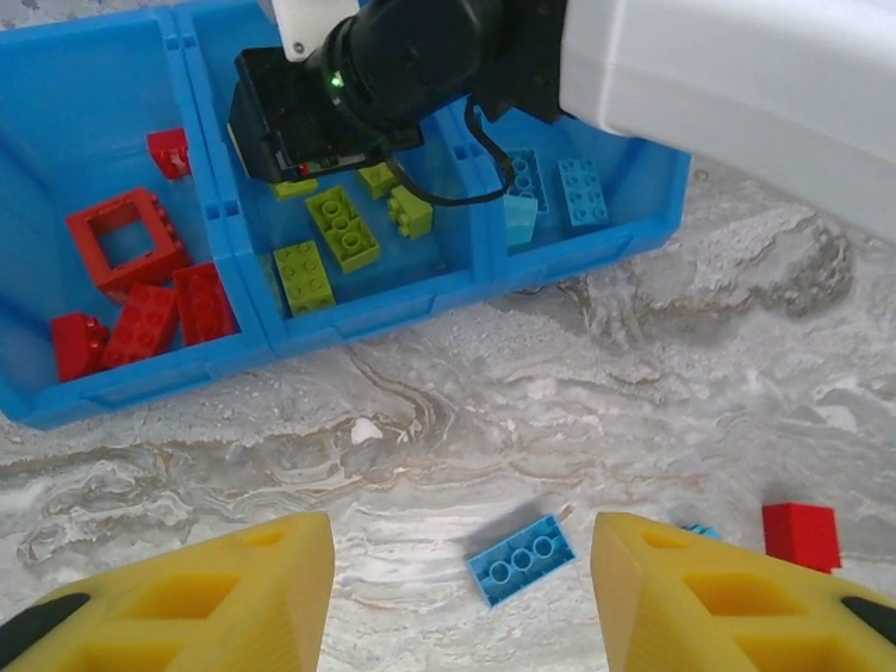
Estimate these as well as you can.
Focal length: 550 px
> Move the blue bin near (x=91, y=84), not the camera: which way, horizontally, gets it centred in the image?
right
> When the red lego near (x=135, y=206) is moved to the lime green brick near (x=353, y=244), does it go right or left in the photo?
right
> If the robot picked up the light blue brick near (x=524, y=559), which horizontal direction would it need to carry it to reach the red lego near (x=135, y=206)?
left
